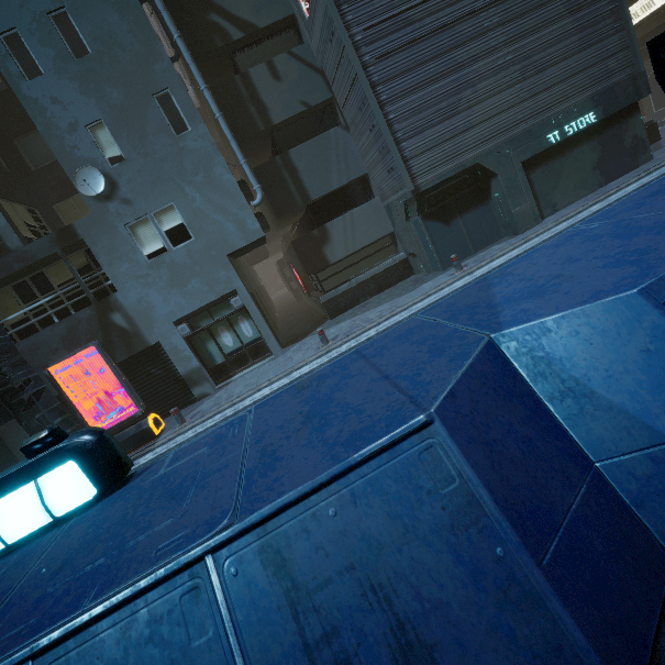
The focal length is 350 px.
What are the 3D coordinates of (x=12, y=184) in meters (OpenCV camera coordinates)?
(-12.34, -5.73, 13.59)

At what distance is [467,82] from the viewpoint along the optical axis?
10976 millimetres

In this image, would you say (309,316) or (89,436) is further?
(309,316)

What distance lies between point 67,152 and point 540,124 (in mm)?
15163

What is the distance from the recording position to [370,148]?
41.0 ft

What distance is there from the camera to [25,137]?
47.3ft

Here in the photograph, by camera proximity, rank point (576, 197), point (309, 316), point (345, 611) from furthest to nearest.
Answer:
1. point (309, 316)
2. point (576, 197)
3. point (345, 611)

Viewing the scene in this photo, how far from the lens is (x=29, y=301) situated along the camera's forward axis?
39.9 feet

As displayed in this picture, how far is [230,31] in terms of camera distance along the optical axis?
40.3 ft

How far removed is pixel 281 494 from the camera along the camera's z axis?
1.30 m

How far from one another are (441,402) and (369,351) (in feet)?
3.12

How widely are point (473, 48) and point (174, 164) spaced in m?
10.1

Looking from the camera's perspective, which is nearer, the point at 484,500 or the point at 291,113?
the point at 484,500

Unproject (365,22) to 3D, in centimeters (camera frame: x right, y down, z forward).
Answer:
(97, -913, 1022)

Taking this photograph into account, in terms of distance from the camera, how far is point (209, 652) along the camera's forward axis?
1.13m

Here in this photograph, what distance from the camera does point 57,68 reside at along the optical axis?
10.4 meters

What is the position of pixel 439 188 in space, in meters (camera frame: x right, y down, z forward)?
(3.56, -4.81, 11.64)

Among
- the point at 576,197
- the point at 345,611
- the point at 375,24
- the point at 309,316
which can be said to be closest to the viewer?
the point at 345,611

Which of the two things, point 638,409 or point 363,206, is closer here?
point 638,409

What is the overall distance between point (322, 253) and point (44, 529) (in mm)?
12736

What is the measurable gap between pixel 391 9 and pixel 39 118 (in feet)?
36.2

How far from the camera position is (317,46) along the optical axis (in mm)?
12287

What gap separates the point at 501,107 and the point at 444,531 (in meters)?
13.9
